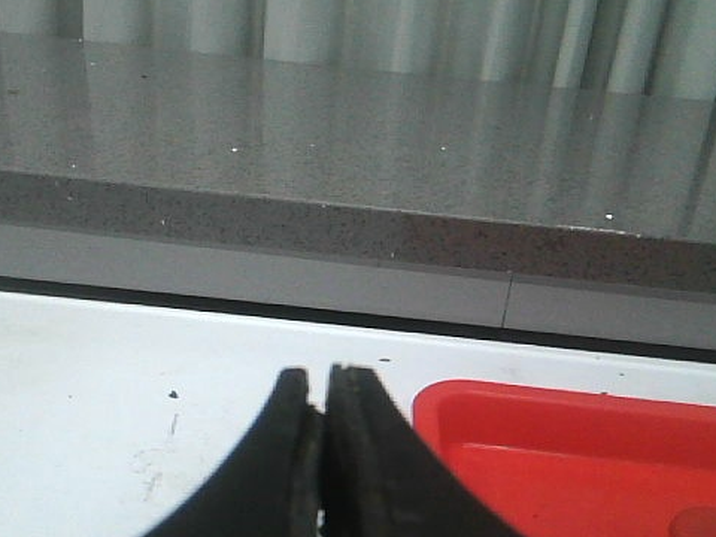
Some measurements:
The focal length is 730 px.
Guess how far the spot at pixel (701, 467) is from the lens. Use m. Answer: 0.432 metres
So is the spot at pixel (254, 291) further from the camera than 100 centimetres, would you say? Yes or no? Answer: no
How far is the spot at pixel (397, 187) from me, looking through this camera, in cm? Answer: 57.4 centimetres
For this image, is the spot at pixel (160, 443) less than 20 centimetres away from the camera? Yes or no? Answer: no
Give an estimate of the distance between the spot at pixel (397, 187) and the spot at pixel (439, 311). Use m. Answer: 0.102 metres
